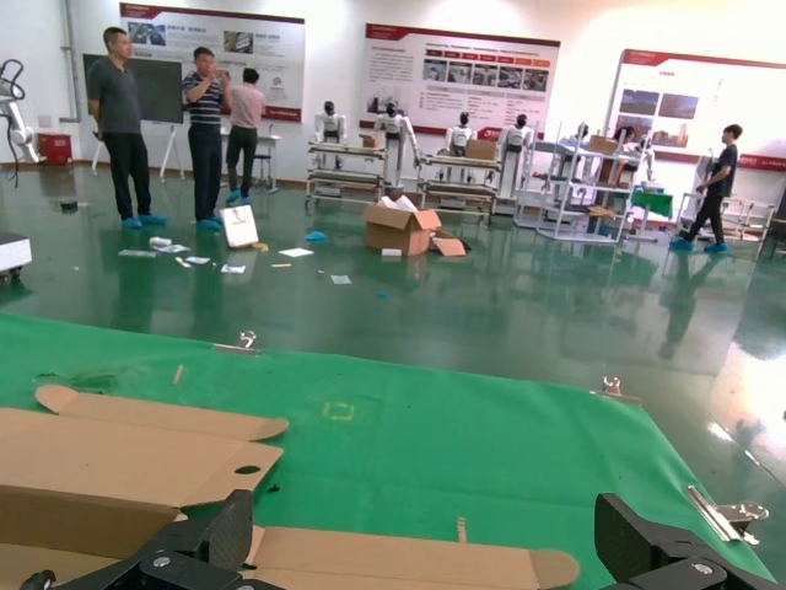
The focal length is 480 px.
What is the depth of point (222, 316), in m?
2.815
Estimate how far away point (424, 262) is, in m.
4.191
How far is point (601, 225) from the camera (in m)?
5.539
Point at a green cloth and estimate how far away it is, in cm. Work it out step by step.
Location: (658, 202)
Endpoints: (633, 194), (672, 207)
Size in the image = sqrt((672 - 633)**2 + (207 - 194)**2) = 41 px
Physical size ~ 46.8 cm
Depth = focal length * physical size / size in the image = 480 * 46.8 / 41 = 547.9 cm
